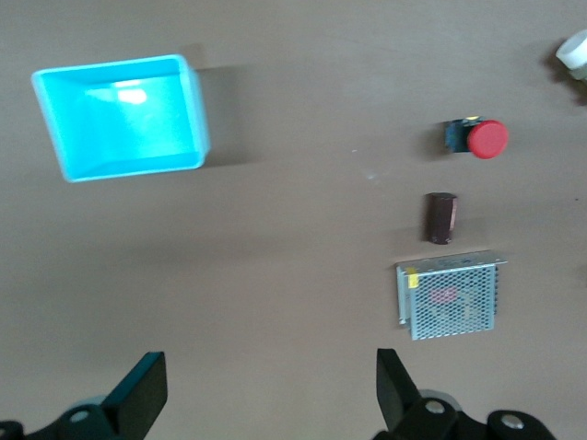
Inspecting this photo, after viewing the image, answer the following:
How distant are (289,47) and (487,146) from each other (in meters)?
0.239

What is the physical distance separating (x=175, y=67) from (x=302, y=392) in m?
0.483

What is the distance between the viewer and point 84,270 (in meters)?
0.483

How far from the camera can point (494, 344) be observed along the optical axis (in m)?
0.527

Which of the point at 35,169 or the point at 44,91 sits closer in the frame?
the point at 44,91

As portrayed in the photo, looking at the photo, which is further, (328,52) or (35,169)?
(35,169)

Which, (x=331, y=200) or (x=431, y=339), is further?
(x=431, y=339)

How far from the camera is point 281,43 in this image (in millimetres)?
402

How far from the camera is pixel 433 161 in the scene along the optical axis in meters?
0.444

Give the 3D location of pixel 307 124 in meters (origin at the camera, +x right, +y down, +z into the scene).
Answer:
(0.017, -0.114, 0.429)

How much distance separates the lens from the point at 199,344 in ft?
1.712

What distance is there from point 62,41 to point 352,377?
0.581 meters

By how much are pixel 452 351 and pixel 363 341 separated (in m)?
0.138

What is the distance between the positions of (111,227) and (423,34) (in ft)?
1.469

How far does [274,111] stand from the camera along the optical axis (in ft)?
1.393

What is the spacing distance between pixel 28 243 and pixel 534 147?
66.4 cm

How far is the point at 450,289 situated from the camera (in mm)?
458

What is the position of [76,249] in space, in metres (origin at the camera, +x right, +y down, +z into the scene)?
(-0.290, 0.040, 0.474)

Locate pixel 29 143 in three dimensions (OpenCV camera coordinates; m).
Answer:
(-0.321, -0.093, 0.433)

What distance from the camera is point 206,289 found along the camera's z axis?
19.46 inches

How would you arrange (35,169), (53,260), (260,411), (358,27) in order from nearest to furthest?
(358,27)
(35,169)
(53,260)
(260,411)

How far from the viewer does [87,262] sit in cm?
48.0

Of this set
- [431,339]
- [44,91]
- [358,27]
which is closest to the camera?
[44,91]
